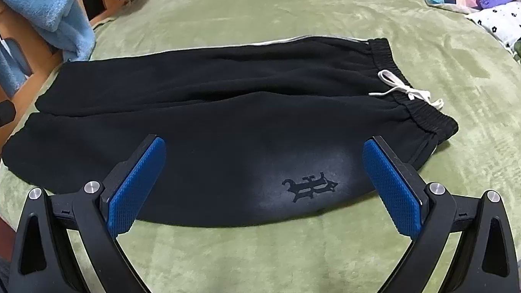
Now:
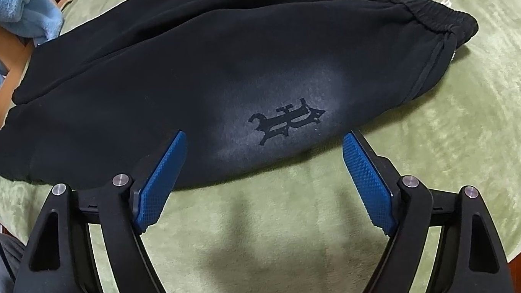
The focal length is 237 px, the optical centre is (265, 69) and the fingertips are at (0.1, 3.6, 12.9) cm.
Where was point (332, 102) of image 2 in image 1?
[343, 177]
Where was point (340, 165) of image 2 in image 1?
[342, 219]
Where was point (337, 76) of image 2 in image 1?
[347, 159]
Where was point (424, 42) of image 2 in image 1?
[414, 138]
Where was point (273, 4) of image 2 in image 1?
[306, 94]
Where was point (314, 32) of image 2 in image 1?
[335, 123]
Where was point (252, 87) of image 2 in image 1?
[284, 159]
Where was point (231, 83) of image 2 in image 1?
[268, 154]
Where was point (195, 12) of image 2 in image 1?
[243, 90]
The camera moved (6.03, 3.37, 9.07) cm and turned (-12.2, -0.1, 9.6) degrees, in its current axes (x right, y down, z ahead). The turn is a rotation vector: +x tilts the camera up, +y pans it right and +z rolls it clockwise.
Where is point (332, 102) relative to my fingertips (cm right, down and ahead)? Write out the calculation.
Match in image 1: (343, 177)
Lens distortion: too large to triangulate
Depth by eye ≈ 21.9 cm
Right of the camera ≈ 6.4 cm
Down from the camera ≈ 3.1 cm
From the fingertips = (right, down, depth) - fingertips = (6.4, 3.1, 21.9) - (0.1, 3.6, 12.9) = (6.3, -0.5, 9.0) cm
Between the fingers? no
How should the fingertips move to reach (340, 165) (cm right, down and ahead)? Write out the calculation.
Match in image 1: (342, 219)
Lens distortion: too large to triangulate
Depth by eye ≈ 19.3 cm
Right of the camera ≈ 6.7 cm
Down from the camera ≈ 8.6 cm
From the fingertips = (right, down, depth) - fingertips = (6.7, 8.6, 19.3) - (0.1, 3.6, 12.9) = (6.6, 5.0, 6.4) cm
Between the fingers? no
